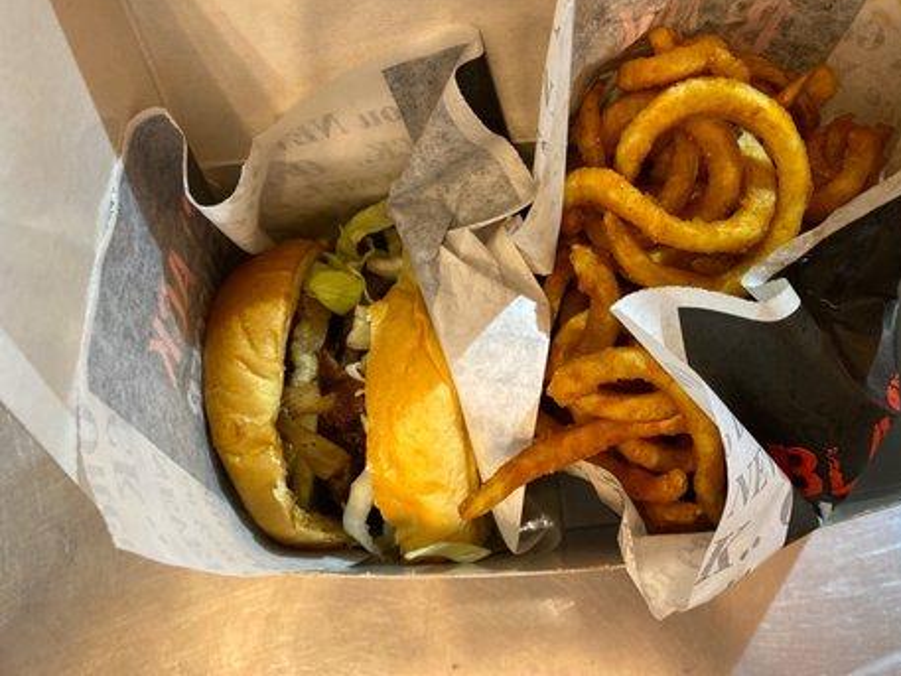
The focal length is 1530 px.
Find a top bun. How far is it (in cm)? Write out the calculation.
Pixel: (259, 391)
Endpoints: (251, 261), (278, 540)
Span in the image = √((278 − 251)² + (540 − 261)²) = 280 px
True span ≈ 9.4 cm
Depth = focal length × true span ÷ span in the image = 1530 × 9.4 ÷ 280 = 51.4 cm
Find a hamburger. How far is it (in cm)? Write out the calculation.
Pixel: (338, 401)
Endpoints: (282, 243), (409, 558)
Span in the image = √((409 − 282)² + (558 − 243)²) = 340 px
True span ≈ 11.5 cm
Depth = focal length × true span ÷ span in the image = 1530 × 11.5 ÷ 340 = 51.8 cm
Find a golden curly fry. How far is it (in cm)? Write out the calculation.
Pixel: (558, 458)
Endpoints: (460, 505), (677, 416)
Span in the image = √((677 − 460)² + (505 − 416)²) = 235 px
True span ≈ 7.2 cm
Depth = focal length × true span ÷ span in the image = 1530 × 7.2 ÷ 235 = 46.9 cm
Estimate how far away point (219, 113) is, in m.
0.523
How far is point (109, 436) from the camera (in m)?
0.454
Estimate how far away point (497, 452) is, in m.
0.491
